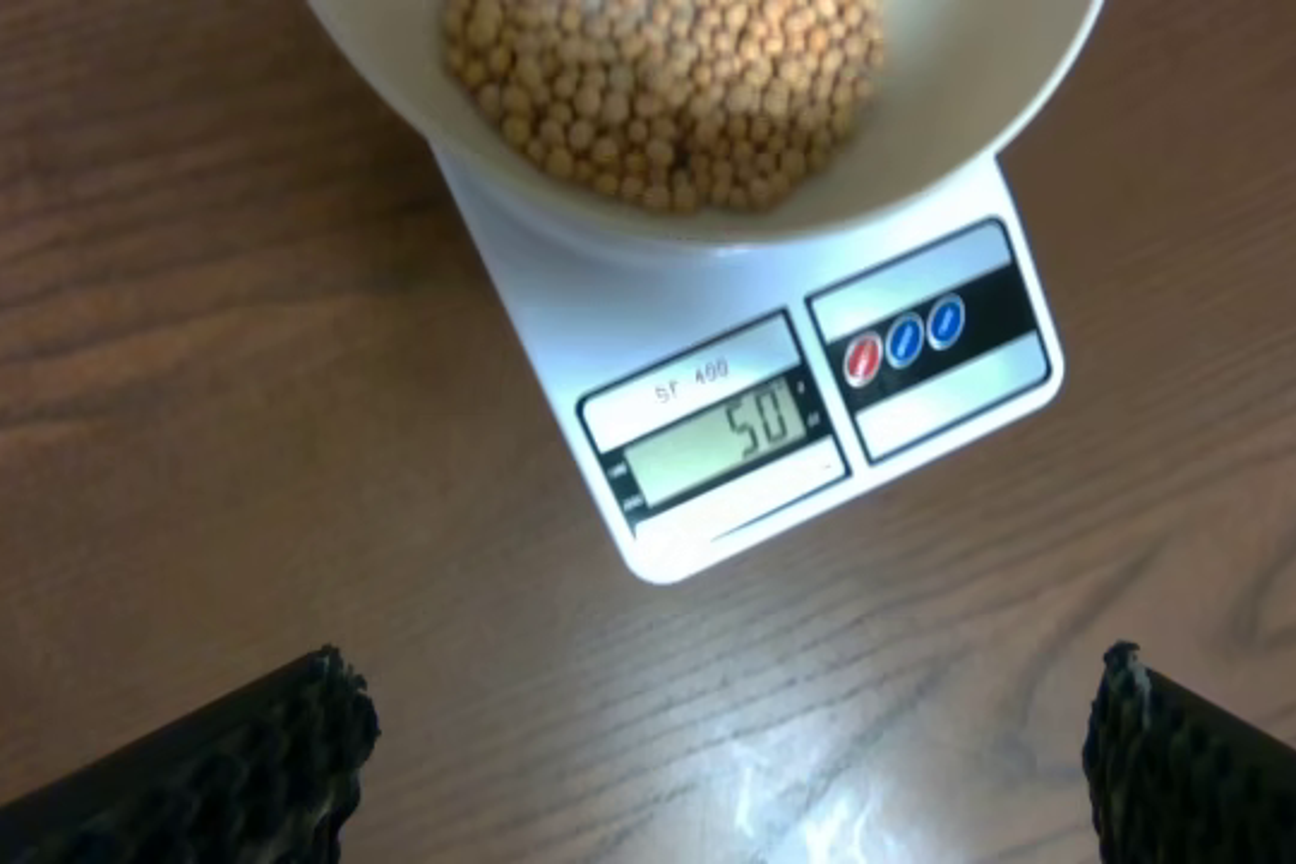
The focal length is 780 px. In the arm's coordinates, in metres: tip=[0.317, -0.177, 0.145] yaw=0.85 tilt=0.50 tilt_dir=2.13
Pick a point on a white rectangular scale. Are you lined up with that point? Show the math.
White rectangular scale: at (764, 375)
Where the gripper would land: (658, 558)
Offset right in the picture ≈ 0.030 m
Offset up in the picture ≈ 0.054 m
Picture right, in the arm's axes = (cos(yaw), sin(yaw)) = (cos(0.85), sin(0.85)) = (0.660, 0.751)
Picture up, in the arm's axes = (-sin(yaw), cos(yaw)) = (-0.751, 0.660)
Move = offset right × picture right + offset up × picture up = 0.030 × (0.660, 0.751) + 0.054 × (-0.751, 0.660) = (-0.021, 0.058) m
Goal = tip + move = (0.317, -0.177) + (-0.021, 0.058) = (0.296, -0.119) m
Distance to move = √((-0.021)² + 0.058²) = 0.062 m
Lined up (within 0.02 m)? 0.062 ≥ 0.02, so no
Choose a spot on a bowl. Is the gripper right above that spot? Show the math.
Bowl: at (982, 51)
Where the gripper would land: (658, 558)
Offset right in the picture ≈ 0.070 m
Offset up in the picture ≈ 0.125 m
Picture right, in the arm's axes = (cos(yaw), sin(yaw)) = (cos(0.85), sin(0.85)) = (0.660, 0.751)
Picture up, in the arm's axes = (-sin(yaw), cos(yaw)) = (-0.751, 0.660)
Move = offset right × picture right + offset up × picture up = 0.070 × (0.660, 0.751) + 0.125 × (-0.751, 0.660) = (-0.048, 0.135) m
Goal = tip + move = (0.317, -0.177) + (-0.048, 0.135) = (0.269, -0.042) m
Distance to move = √((-0.048)² + 0.135²) = 0.143 m
Lined up (within 0.02 m)? 0.143 ≥ 0.02, so no
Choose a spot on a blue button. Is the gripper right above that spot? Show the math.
Blue button: at (946, 320)
Where the gripper would land: (658, 558)
Offset right in the picture ≈ 0.087 m
Offset up in the picture ≈ 0.072 m
Picture right, in the arm's axes = (cos(yaw), sin(yaw)) = (cos(0.85), sin(0.85)) = (0.660, 0.751)
Picture up, in the arm's axes = (-sin(yaw), cos(yaw)) = (-0.751, 0.660)
Move = offset right × picture right + offset up × picture up = 0.087 × (0.660, 0.751) + 0.072 × (-0.751, 0.660) = (0.003, 0.113) m
Goal = tip + move = (0.317, -0.177) + (0.003, 0.113) = (0.320, -0.064) m
Distance to move = √(0.003² + 0.113²) = 0.113 m
Lined up (within 0.02 m)? 0.113 ≥ 0.02, so no
